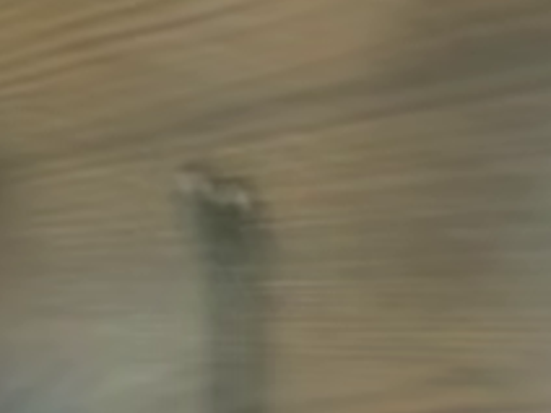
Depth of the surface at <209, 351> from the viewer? The camera is 0.301 m from the surface at <209, 351>.
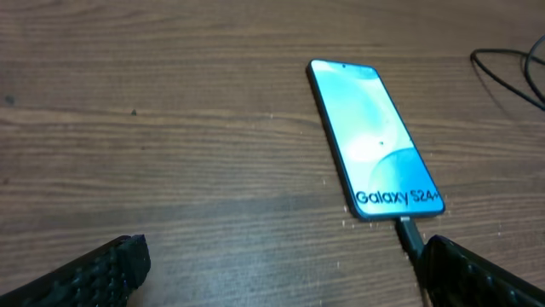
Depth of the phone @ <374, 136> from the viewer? The camera is 0.222 m from the phone @ <374, 136>.
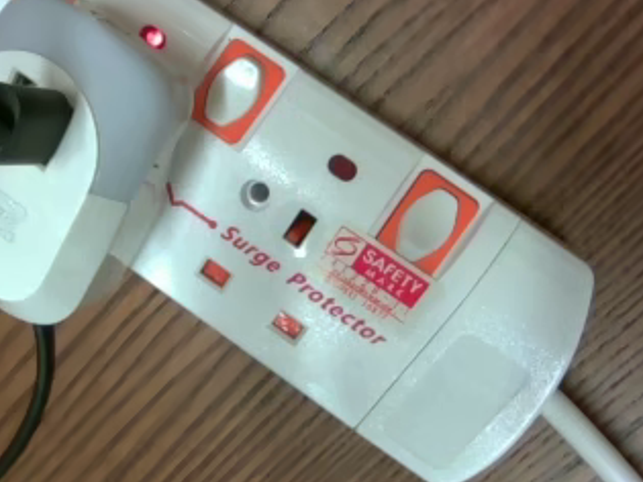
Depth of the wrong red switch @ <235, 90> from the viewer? The camera is 0.156 m from the wrong red switch @ <235, 90>.
